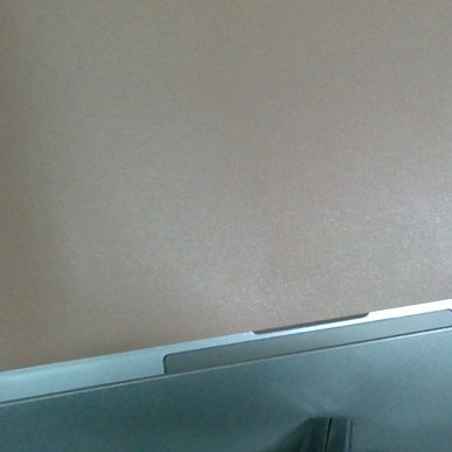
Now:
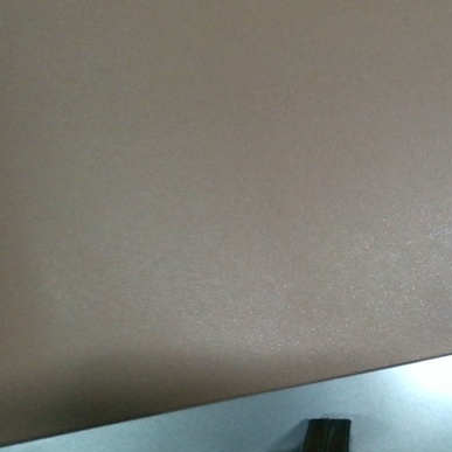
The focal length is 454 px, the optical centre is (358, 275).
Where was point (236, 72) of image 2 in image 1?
[229, 70]
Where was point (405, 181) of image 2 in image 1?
[367, 167]
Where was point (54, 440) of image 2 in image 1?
[75, 365]
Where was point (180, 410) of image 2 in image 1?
[177, 345]
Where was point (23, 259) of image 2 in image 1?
[50, 220]
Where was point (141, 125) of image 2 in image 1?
[149, 112]
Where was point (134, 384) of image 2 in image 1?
[140, 324]
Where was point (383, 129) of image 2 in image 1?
[351, 122]
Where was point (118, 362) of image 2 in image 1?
[127, 306]
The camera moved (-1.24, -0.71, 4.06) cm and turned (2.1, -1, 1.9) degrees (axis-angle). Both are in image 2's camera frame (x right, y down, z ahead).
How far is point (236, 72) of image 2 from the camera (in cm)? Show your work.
Match in image 1: (229, 70)
Lens distortion: small
Without the rotation = (229, 70) rotated by (-2.1, 1, -1.9) degrees = (233, 95)
Parallax in y = 95 − 72 = 23 px
Pixels from centre = 95 − 275 = -180 px
Depth = (focal length × move down − pixels from centre × move ahead) / parallax = (454 × (-0.71) − (-180) × 4.06) / 23 = (-322.34 − (-730.8)) / 23 = 408.46 / 23 = 17.8 cm
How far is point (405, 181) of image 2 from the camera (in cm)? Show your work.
Match in image 1: (367, 167)
Lens distortion: small
Without the rotation = (367, 167) rotated by (-2.1, 1, -1.9) degrees = (372, 184)
Parallax in x = 372 − 405 = -33 px
Pixels from centre = 372 − 358 = 14 px
Depth = (focal length × move right − pixels from centre × move ahead) / parallax = (454 × (-1.24) − 14 × 4.06) / (-33) = (-562.96 − 56.84) / (-33) = -619.8 / (-33) = 18.8 cm
